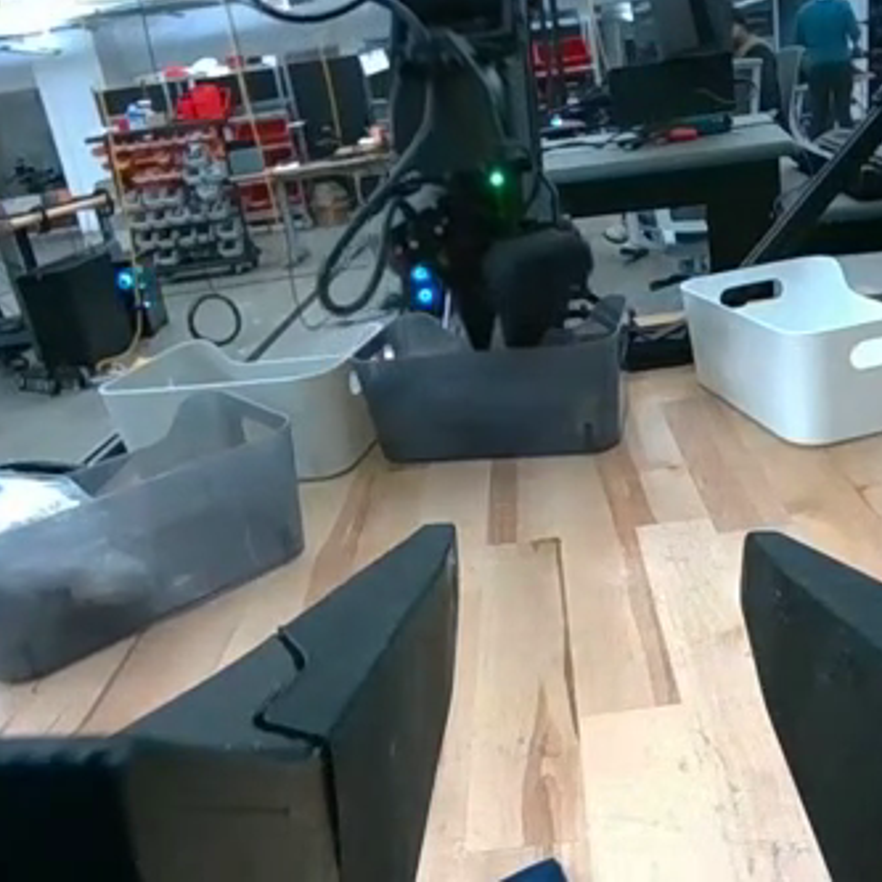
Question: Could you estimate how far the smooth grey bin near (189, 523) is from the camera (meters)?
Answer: 0.400 m.

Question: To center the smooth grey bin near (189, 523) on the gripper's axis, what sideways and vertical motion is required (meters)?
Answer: 0.168 m to the left and 0.129 m down.

